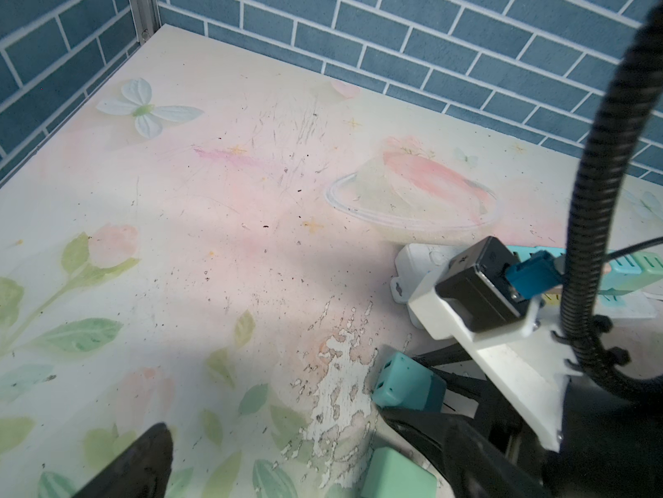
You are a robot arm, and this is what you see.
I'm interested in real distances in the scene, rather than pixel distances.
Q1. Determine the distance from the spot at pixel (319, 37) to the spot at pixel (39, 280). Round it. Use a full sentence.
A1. The spot at pixel (319, 37) and the spot at pixel (39, 280) are 21 inches apart.

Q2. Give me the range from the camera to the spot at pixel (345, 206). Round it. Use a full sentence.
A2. The camera is separated from the spot at pixel (345, 206) by 14 inches.

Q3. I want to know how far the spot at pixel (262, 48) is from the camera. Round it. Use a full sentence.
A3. The estimated depth of the spot at pixel (262, 48) from the camera is 21 inches.

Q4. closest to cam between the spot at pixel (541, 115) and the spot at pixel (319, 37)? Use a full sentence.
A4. Depth-wise, of the spot at pixel (541, 115) and the spot at pixel (319, 37), the nearer is the spot at pixel (319, 37).

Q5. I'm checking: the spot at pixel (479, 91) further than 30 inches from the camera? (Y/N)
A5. N

